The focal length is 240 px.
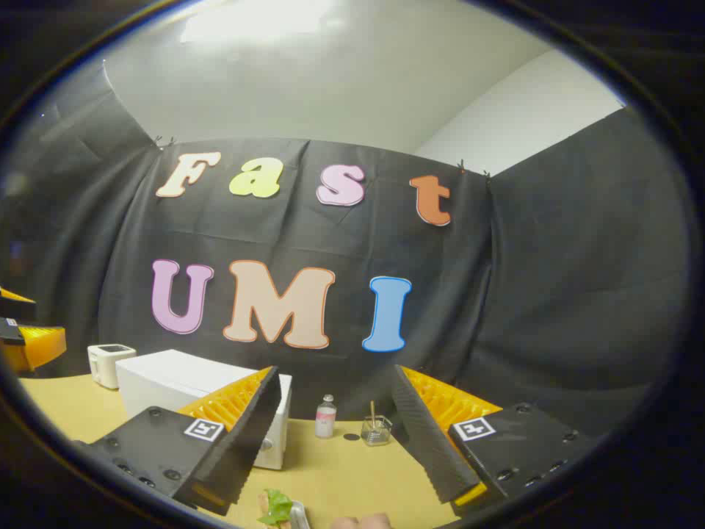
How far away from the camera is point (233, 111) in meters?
1.549

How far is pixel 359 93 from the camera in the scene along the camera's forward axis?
59.02 inches

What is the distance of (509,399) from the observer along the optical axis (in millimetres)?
557

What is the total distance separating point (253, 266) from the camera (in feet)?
2.589

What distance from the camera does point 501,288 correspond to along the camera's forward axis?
32.00 inches

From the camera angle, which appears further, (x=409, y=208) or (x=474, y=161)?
(x=474, y=161)

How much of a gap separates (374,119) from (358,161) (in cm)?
131.8

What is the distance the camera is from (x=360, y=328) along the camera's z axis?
805 mm

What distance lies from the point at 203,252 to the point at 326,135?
198.1 cm

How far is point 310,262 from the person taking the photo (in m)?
0.831

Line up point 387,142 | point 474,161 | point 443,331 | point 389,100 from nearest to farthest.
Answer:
1. point 443,331
2. point 474,161
3. point 389,100
4. point 387,142

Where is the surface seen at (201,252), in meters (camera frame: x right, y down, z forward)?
(-0.569, -0.055, 0.760)

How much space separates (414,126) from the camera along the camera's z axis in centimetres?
186.0

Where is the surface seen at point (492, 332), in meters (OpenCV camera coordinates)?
(0.560, 0.300, 0.780)

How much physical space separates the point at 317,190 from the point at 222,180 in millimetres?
431

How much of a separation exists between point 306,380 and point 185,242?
757mm

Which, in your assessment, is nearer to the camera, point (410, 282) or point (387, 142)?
point (410, 282)

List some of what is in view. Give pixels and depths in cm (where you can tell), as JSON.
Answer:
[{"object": "green leaf", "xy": [277, 508]}, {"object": "small bottle", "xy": [325, 416], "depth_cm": 57.9}, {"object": "stick", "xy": [372, 410], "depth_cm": 65.5}]
